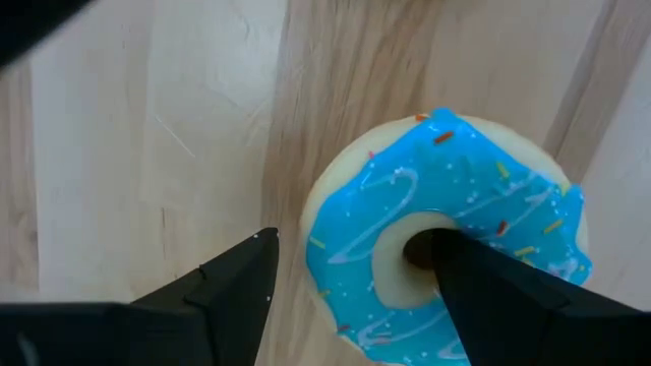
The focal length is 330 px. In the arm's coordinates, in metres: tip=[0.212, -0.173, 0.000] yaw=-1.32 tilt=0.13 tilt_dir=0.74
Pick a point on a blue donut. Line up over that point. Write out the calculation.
Blue donut: at (415, 190)
Spot straight below the gripper: (358, 243)
Gap right in the picture ≈ 0.013 m
Gap up in the picture ≈ 0.023 m
Picture right, in the arm's axes = (cos(yaw), sin(yaw)) = (cos(-1.32), sin(-1.32)) = (0.248, -0.969)
Picture up, in the arm's axes = (-sin(yaw), cos(yaw)) = (0.969, 0.248)
Move = gap right × picture right + gap up × picture up = 0.013 × (0.248, -0.969) + 0.023 × (0.969, 0.248) = (0.026, -0.007) m
New position = tip + move = (0.212, -0.173) + (0.026, -0.007) = (0.238, -0.180) m
Length of the move = √(0.026² + (-0.007)²) = 0.027 m
Lined up to begin with (within 0.02 m)? 0.027 ≥ 0.02, so no
